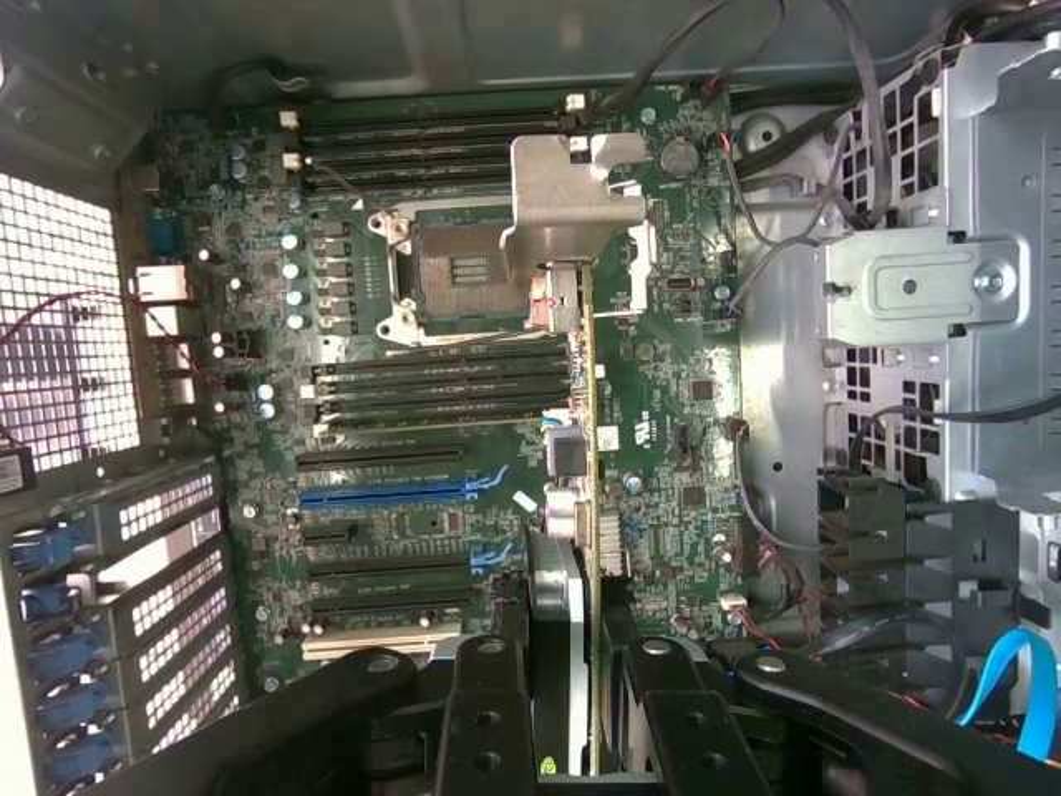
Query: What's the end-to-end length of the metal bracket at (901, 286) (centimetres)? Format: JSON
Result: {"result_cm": 8.5}
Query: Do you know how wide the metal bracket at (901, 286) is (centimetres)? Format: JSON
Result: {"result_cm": 4.8}
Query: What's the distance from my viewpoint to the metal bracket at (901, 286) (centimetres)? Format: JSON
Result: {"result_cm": 27.4}
